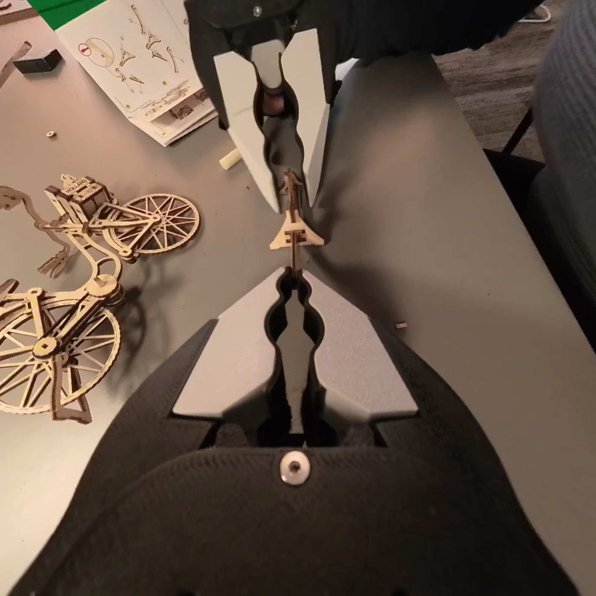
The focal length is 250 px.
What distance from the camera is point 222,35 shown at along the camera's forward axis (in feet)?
0.51

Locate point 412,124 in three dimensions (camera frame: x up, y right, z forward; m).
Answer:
(0.153, 0.101, 0.221)

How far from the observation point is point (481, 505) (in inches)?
1.87

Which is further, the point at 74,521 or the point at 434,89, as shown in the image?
the point at 434,89

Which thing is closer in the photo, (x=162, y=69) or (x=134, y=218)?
(x=134, y=218)

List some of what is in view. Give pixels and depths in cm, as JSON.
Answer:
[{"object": "slender wooden strip", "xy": [293, 258], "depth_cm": 16.2}, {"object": "bench", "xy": [403, 225], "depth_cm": 18.1}, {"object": "tiny loose scrap", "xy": [400, 324], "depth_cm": 15.0}, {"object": "instruction booklet", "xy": [138, 64], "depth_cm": 27.9}]

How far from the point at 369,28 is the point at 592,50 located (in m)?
0.17

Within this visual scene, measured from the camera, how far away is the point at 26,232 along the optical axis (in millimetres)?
234

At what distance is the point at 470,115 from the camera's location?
3.863 feet

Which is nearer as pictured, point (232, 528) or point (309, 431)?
point (232, 528)

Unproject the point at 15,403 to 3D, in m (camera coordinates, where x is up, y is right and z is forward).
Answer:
(-0.069, -0.185, 0.164)

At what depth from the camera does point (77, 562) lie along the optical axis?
4.0 centimetres

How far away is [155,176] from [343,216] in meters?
0.19

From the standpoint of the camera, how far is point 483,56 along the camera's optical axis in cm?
134.3

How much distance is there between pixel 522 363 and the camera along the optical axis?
0.444 ft

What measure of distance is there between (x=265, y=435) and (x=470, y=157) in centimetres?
24.9

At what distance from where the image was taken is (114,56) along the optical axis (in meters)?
0.27

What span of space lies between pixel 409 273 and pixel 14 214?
0.37m
